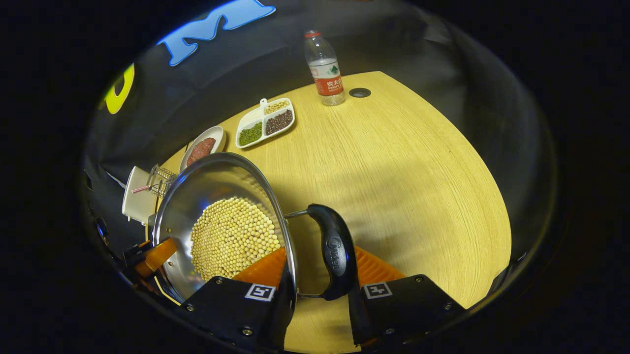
- As seen in the photo, which lies farther from the camera: the pot at (216,216) or pixel (330,97)? Return JSON.
- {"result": "pixel (330,97)"}
- Give me the range from the camera to the bottle at (325,69). Give it in cm. Return JSON.
- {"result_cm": 23.2}
- depth of pixel (332,205)
Give it in cm. Return JSON.
- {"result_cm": 21.4}
- If I'm looking through this camera, how far away is pixel (225,143)? Give it in cm. Return JSON.
- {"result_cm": 38.7}
